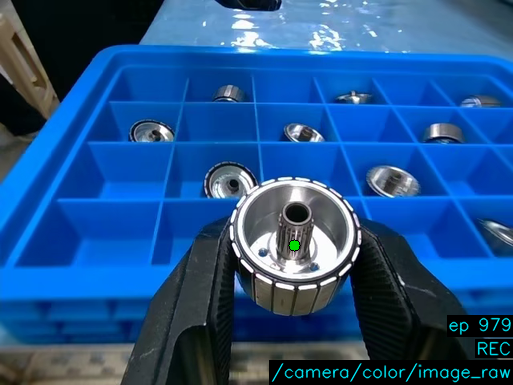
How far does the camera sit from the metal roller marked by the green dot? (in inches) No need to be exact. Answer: Roughly 3in
